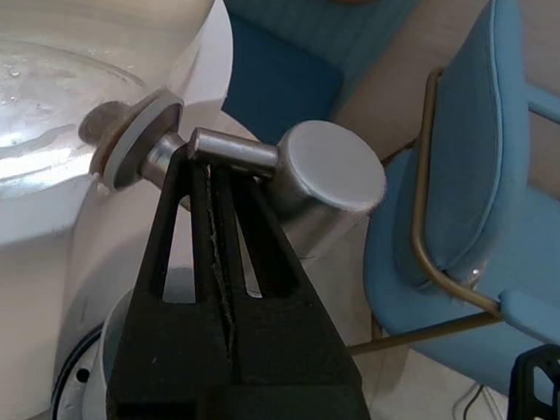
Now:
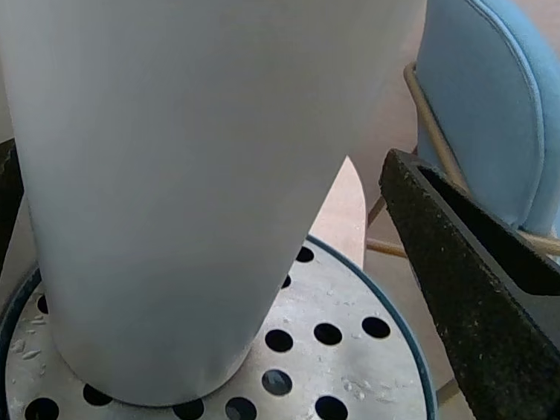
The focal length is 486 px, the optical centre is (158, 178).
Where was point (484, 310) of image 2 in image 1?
on the gripper
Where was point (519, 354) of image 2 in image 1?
on the gripper
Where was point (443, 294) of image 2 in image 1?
on the gripper
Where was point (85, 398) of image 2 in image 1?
out of view
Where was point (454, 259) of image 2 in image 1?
on the gripper
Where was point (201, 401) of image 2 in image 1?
out of view
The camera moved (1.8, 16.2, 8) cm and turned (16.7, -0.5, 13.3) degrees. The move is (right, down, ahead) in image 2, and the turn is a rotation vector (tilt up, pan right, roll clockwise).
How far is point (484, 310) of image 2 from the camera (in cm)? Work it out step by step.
Same point in image 1: it moves with the camera, so can't triangulate
Estimated depth ≈ 8.6 cm
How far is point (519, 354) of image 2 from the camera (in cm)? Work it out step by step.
Same point in image 1: it moves with the camera, so can't triangulate
Estimated depth ≈ 7.6 cm
